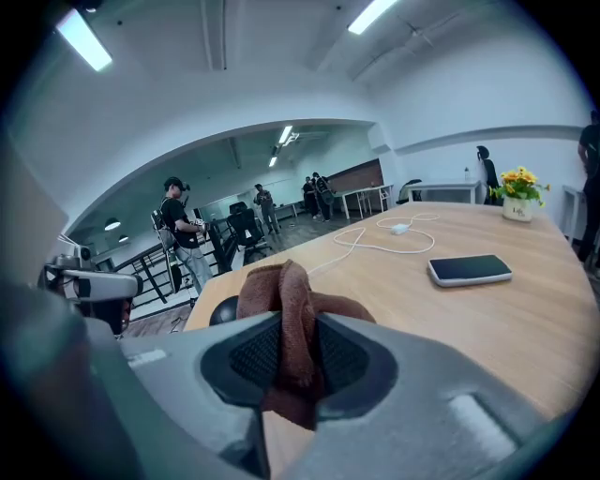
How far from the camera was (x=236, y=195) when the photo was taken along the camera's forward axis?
5014mm

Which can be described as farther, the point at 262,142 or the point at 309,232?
the point at 262,142

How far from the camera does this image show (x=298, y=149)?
5176 millimetres

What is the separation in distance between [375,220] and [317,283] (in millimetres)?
464

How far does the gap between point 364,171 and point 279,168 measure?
10.626 ft

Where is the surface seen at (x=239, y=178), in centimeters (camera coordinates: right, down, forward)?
(-237.5, -243.0, 489.1)

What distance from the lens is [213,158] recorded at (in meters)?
4.450

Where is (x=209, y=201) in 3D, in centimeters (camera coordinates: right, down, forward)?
(-349.0, -155.9, 470.7)

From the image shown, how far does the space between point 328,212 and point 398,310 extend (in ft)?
14.139

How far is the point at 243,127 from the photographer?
5.107ft

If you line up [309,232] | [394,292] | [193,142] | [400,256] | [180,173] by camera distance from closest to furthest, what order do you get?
[394,292], [400,256], [193,142], [309,232], [180,173]

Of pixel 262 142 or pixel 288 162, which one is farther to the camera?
pixel 288 162

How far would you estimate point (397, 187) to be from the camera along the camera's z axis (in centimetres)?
257.6

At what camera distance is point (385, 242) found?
379 millimetres

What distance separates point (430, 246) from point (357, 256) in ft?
0.635

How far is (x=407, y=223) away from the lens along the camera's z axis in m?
0.456

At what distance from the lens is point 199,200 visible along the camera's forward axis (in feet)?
15.006
